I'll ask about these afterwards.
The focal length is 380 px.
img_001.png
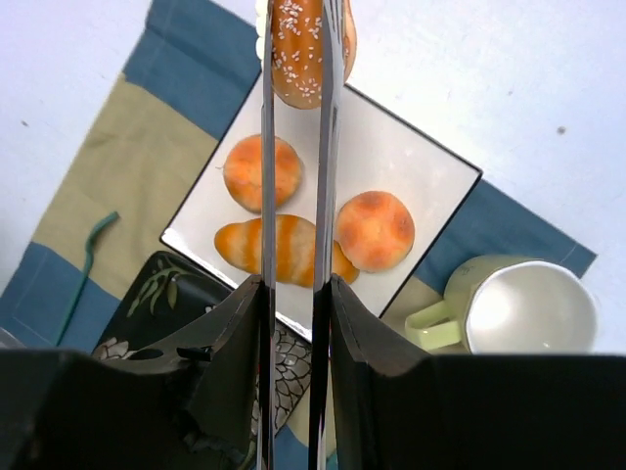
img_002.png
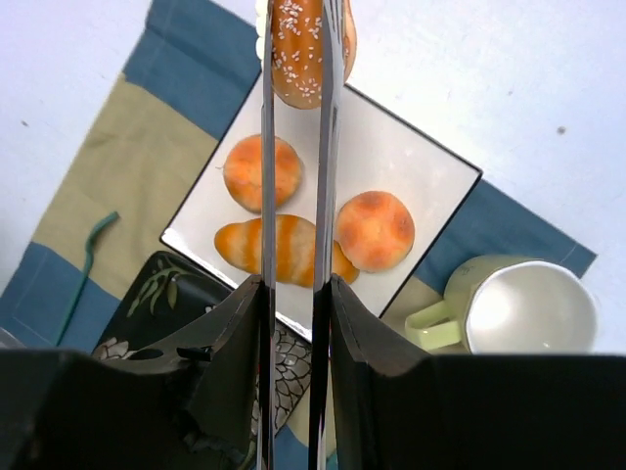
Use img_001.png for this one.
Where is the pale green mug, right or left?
Right

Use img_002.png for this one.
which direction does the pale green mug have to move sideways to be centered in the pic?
Left

